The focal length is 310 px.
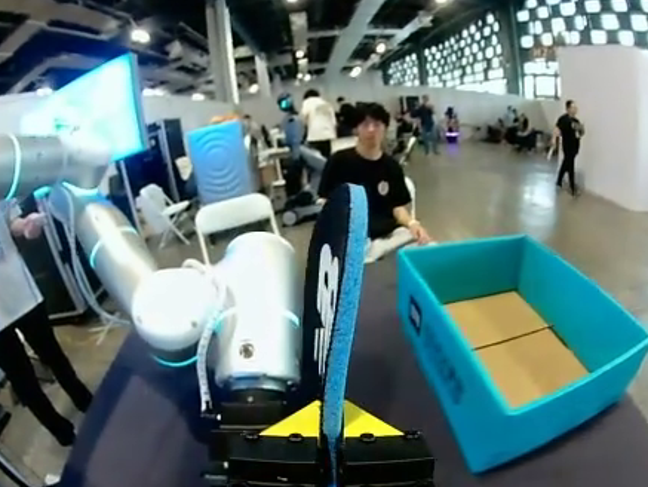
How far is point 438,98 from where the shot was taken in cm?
671.2

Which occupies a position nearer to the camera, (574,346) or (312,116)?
(574,346)

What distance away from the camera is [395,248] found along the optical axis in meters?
1.503

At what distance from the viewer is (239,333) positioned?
31.1cm

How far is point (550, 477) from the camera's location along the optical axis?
0.755 ft

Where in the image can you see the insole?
(335, 279)

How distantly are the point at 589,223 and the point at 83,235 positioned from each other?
4.494 m

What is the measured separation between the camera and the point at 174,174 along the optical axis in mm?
4389

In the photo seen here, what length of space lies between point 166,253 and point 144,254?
3382 mm

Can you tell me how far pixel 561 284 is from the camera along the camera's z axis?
0.452 metres

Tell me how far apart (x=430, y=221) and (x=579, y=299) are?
291.1 centimetres

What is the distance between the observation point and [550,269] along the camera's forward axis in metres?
0.483

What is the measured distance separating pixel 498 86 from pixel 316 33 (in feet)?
14.547

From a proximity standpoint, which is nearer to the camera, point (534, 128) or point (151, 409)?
point (151, 409)

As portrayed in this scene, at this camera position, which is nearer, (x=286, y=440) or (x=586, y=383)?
(x=286, y=440)

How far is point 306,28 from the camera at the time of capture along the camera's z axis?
6.133 metres

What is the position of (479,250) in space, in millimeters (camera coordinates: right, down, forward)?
(305, 6, 562)

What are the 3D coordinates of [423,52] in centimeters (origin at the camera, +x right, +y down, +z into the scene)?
(240.8, -492.3, 657.3)
